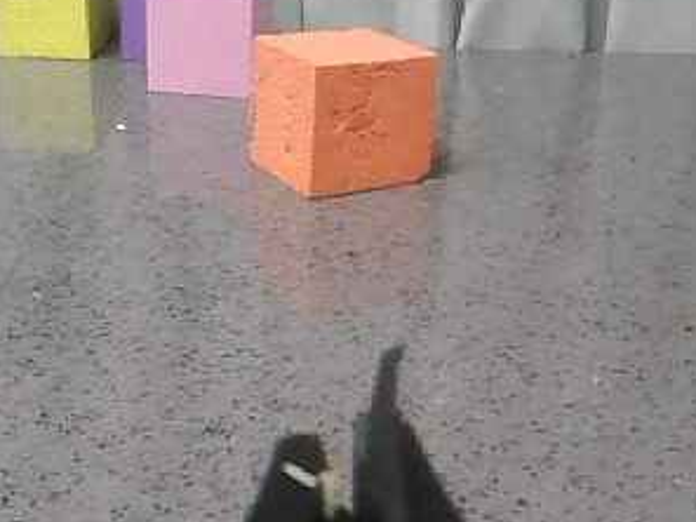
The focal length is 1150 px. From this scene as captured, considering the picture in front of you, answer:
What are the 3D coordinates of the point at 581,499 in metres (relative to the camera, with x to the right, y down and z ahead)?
(0.060, 0.061, 0.305)

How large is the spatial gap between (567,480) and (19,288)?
0.205 meters

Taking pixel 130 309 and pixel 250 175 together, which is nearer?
pixel 130 309

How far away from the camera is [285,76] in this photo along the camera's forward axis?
50.0 cm

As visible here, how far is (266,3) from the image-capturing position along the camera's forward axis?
25.73 inches

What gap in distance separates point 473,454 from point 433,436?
0.014 meters

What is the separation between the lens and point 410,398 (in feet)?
1.145

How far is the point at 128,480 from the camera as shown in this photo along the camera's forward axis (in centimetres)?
30.6

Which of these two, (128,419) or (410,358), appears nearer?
(128,419)

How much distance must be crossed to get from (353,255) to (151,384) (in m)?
0.120

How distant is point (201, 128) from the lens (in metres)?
0.593

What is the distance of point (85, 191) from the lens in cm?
50.1

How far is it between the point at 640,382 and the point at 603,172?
0.203m

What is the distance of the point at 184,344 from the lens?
375 millimetres

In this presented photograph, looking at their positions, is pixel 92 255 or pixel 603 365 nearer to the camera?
pixel 603 365

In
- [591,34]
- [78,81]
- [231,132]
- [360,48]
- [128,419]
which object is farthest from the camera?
[591,34]

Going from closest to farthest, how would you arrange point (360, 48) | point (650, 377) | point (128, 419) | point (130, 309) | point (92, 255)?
point (128, 419)
point (650, 377)
point (130, 309)
point (92, 255)
point (360, 48)

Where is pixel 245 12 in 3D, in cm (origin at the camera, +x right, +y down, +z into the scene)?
(-5.6, -13.6, 62.8)

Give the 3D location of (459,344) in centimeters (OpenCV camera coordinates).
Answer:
(3.7, 2.7, 38.2)

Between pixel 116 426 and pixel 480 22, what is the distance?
50.6cm

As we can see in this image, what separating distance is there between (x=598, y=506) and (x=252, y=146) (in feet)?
0.943

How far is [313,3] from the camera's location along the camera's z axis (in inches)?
29.79

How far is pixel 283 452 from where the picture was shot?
110 mm
